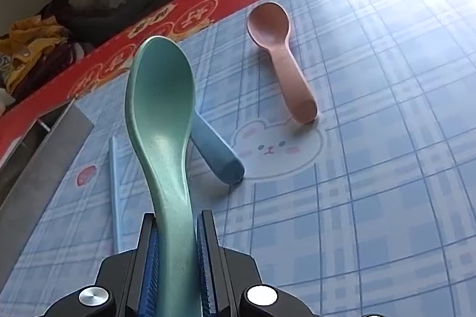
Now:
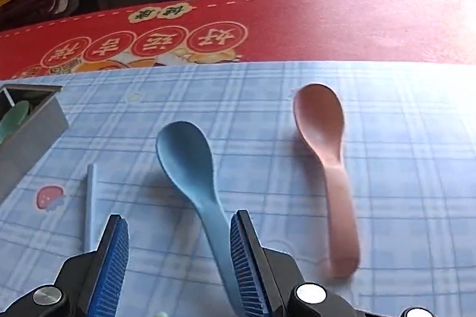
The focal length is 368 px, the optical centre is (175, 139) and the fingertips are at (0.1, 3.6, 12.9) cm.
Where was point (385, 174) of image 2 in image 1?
[334, 41]
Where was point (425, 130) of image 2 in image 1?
out of view
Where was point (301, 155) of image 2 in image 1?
[263, 60]
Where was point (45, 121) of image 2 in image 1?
[72, 124]
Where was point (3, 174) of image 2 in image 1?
[47, 173]
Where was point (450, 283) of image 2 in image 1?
[410, 90]
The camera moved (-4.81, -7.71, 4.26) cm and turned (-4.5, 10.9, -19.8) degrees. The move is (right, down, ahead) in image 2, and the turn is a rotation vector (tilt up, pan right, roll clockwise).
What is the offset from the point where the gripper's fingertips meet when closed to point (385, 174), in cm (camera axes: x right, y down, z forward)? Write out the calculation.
Match in image 1: (334, 41)
Lens distortion: too large to triangulate
Estimated depth ≈ 20.9 cm
Right of the camera ≈ 13.5 cm
Down from the camera ≈ 2.3 cm
Offset = (right, down, depth) - fingertips = (13.5, 2.3, 20.9) - (0.1, 3.6, 12.9) = (13.4, -1.3, 8.0) cm
Would closing now pinch that exact spot? no
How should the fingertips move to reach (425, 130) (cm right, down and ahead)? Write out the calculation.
Match in image 1: out of view, so can't triangulate
Estimated depth ≈ 22.6 cm
Right of the camera ≈ 18.5 cm
Down from the camera ≈ -0.6 cm
Offset = (right, down, depth) - fingertips = (18.5, -0.6, 22.6) - (0.1, 3.6, 12.9) = (18.4, -4.2, 9.7) cm
Would closing now pinch that exact spot? no
